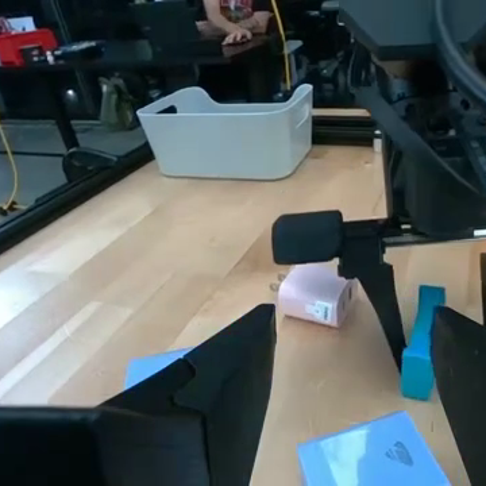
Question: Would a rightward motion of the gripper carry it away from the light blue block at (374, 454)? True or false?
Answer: false

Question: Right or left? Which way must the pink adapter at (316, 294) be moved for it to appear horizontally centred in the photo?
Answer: left

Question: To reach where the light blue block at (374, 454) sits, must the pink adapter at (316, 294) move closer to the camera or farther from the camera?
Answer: closer

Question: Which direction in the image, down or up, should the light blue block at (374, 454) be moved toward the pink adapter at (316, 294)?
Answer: up

